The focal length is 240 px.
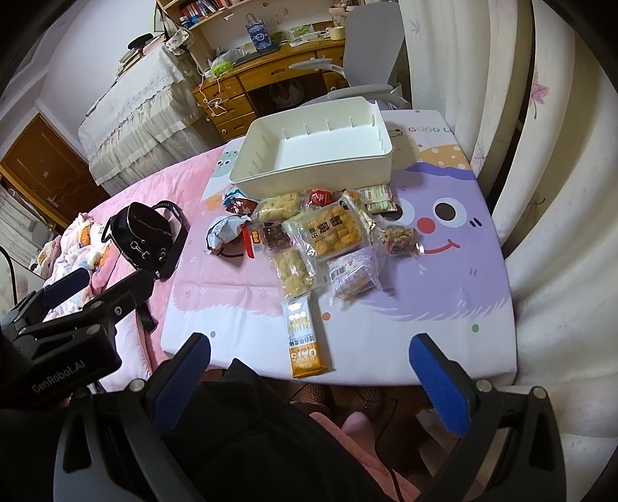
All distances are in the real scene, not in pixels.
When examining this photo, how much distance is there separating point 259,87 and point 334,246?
1.35 meters

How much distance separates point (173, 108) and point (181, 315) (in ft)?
4.84

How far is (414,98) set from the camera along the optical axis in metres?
0.59

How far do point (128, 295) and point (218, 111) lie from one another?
1.64 meters

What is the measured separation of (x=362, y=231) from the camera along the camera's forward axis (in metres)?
0.35

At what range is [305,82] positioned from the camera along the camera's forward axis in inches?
53.90

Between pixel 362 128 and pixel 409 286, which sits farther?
pixel 362 128

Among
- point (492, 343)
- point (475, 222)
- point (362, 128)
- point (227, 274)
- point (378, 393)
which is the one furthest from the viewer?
point (378, 393)

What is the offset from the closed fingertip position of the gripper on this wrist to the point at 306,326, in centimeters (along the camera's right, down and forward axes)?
(-0.7, 5.0, 20.2)

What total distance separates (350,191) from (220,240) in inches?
9.86

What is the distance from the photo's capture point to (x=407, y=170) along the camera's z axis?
422mm

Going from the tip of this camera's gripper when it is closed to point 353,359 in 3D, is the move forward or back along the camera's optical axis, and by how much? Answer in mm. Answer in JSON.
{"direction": "forward", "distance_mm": 183}

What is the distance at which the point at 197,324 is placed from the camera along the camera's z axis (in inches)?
16.21

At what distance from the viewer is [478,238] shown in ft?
1.06

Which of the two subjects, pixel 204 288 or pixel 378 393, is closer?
pixel 204 288

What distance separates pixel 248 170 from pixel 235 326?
1.106 ft

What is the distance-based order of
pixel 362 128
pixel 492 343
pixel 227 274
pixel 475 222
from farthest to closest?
pixel 362 128 > pixel 227 274 > pixel 475 222 > pixel 492 343

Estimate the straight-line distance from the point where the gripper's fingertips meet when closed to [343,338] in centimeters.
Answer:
21.6

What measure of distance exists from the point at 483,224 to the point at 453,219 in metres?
0.06

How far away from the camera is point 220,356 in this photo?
14.59 inches

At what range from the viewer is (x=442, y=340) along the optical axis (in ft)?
0.93

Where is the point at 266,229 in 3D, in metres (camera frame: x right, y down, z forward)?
(-0.078, -0.066, 0.416)

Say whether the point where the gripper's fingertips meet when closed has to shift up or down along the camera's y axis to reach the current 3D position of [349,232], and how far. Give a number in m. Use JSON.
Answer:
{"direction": "up", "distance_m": 0.088}

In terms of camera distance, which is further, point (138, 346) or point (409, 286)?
point (138, 346)

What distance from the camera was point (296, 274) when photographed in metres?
0.37

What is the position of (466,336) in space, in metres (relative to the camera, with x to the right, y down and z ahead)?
(0.225, 0.100, 0.274)

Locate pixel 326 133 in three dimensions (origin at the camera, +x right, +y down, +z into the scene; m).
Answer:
(0.043, -0.340, 0.537)
